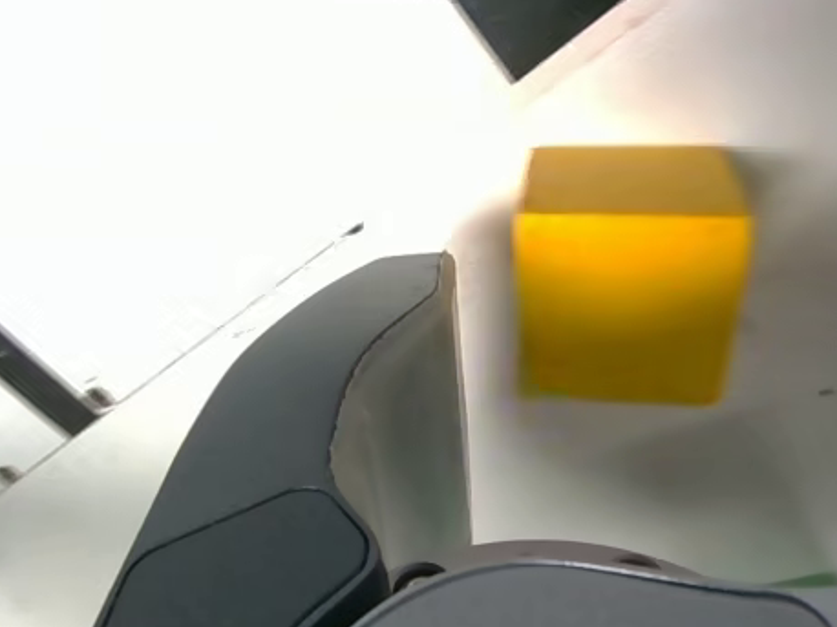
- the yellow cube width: 41 mm
